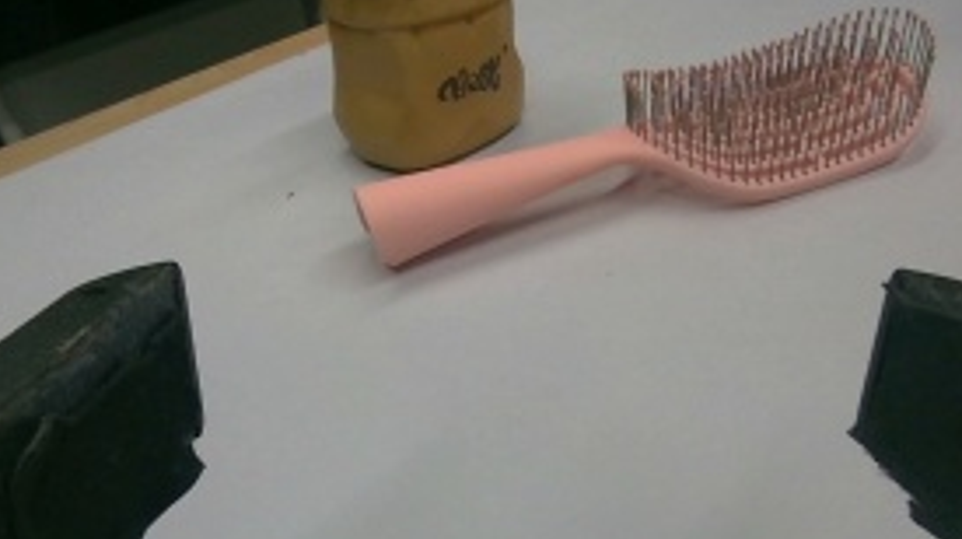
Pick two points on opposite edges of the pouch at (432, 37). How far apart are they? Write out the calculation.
True size ≈ 7.3 cm
Edge pixels: (335, 46), (512, 30)
Apparent size = √((512 − 335)² + (46 − 30)²) = 178 px
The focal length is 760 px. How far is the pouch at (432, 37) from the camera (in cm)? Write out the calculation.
Depth = focal length × true size / apparent size = 760 × 7.3 / 178 = 31.2 cm
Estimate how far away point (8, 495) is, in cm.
6.3
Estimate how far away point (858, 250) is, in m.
0.247
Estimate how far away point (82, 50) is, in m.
1.582
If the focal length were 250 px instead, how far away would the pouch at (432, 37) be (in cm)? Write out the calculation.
Depth = focal length × true size / apparent size = 250 × 7.3 / 178 = 10.3 cm
